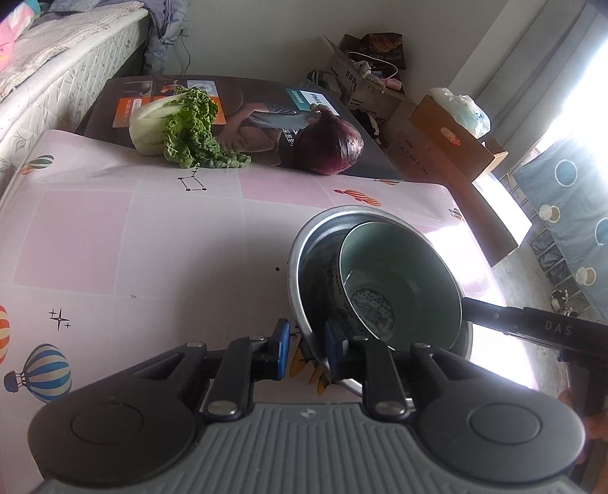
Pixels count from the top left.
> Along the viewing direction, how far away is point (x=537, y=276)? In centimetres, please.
158.1 centimetres
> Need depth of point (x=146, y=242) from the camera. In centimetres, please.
20.0 centimetres
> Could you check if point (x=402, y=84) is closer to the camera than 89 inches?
yes
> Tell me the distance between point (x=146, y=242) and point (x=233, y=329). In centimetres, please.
9.8 centimetres
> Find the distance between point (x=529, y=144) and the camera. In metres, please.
0.910 metres
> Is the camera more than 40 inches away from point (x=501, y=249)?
no
